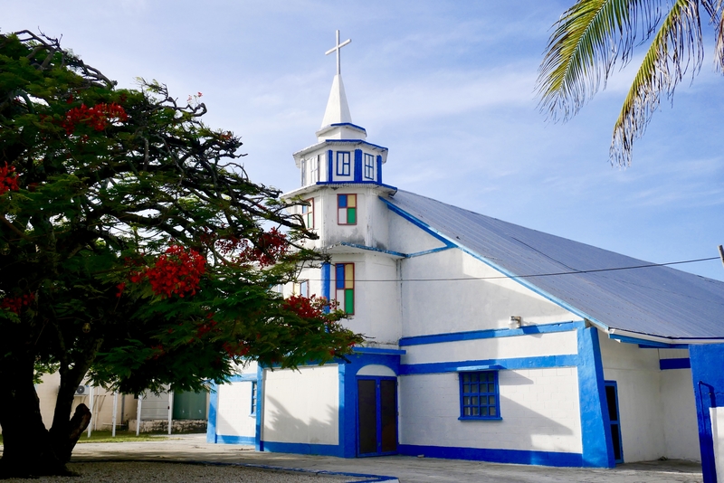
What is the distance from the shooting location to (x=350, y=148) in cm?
2177

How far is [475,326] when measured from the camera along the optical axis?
1897cm

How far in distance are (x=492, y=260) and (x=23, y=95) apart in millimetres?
13038

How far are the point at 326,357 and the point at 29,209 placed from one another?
4959 millimetres

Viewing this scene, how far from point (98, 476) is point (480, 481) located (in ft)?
25.3

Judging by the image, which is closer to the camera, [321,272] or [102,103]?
[102,103]

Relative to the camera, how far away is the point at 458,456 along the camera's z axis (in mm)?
18562

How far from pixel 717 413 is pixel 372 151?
44.6 ft

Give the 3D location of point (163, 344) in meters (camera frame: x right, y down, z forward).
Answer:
(-3.66, 1.89, 12.21)

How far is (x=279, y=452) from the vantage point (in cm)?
2111

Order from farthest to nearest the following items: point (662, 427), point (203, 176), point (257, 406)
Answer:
point (257, 406) > point (662, 427) > point (203, 176)

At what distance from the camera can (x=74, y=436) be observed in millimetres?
14086

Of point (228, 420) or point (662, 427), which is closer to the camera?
point (662, 427)

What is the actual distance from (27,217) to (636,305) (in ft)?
57.3

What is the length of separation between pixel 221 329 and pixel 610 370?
11305mm

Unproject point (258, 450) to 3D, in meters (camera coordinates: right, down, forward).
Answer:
(-3.39, 6.85, 21.67)

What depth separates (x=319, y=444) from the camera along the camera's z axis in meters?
19.9

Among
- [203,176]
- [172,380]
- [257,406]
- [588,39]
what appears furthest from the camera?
[257,406]

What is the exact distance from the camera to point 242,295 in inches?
387

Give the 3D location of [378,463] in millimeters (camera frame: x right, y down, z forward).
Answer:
(439, 5822, 17375)

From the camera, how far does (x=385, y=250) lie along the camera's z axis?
21.0 meters

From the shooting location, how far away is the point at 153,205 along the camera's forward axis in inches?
408

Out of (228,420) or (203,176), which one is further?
(228,420)
